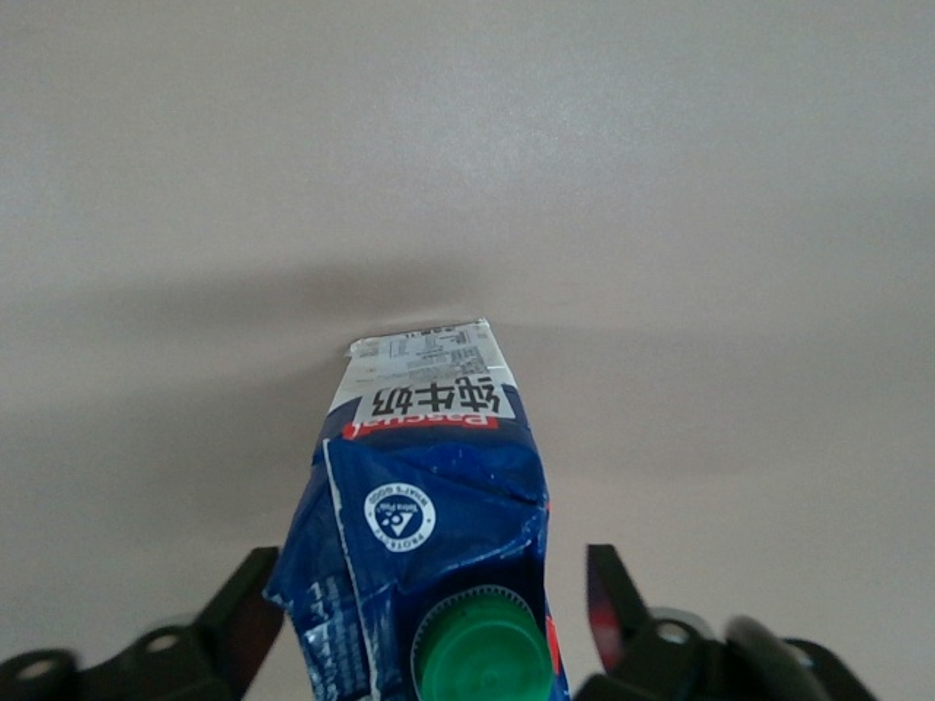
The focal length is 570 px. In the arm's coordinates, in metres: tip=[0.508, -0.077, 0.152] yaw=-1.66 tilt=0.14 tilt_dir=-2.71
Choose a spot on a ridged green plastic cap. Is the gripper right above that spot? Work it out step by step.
Ridged green plastic cap: at (482, 656)
Going straight down, the gripper lands at: (433, 558)
Gap right in the image ~ 0.010 m
Gap up in the image ~ 0.003 m
Image right, in the arm's axes = (cos(yaw), sin(yaw)) = (cos(-1.66), sin(-1.66)) = (-0.089, -0.996)
Image up, in the arm's axes = (-sin(yaw), cos(yaw)) = (0.996, -0.089)
Move = gap right * image right + gap up * image up = 0.010 * (-0.089, -0.996) + 0.003 * (0.996, -0.089) = (0.002, -0.010) m
Goal = tip + move = (0.508, -0.077) + (0.002, -0.010) = (0.510, -0.087) m
Length of the move = sqrt(0.002**2 + (-0.010)**2) = 0.010 m
Lined up (within 0.02 m)? 0.010 < 0.02, so yes
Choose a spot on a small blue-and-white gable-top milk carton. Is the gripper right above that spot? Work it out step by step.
Small blue-and-white gable-top milk carton: at (430, 498)
Going straight down, the gripper lands at: (433, 558)
Gap right in the image ~ -0.001 m
Gap up in the image ~ 0.028 m
Image right, in the arm's axes = (cos(yaw), sin(yaw)) = (cos(-1.66), sin(-1.66)) = (-0.089, -0.996)
Image up, in the arm's axes = (-sin(yaw), cos(yaw)) = (0.996, -0.089)
Move = gap right * image right + gap up * image up = -0.001 * (-0.089, -0.996) + 0.028 * (0.996, -0.089) = (0.028, -0.001) m
Goal = tip + move = (0.508, -0.077) + (0.028, -0.001) = (0.536, -0.078) m
Length of the move = sqrt(0.028**2 + (-0.001)**2) = 0.028 m
Lined up (within 0.02 m)? 0.028 >= 0.02, so no
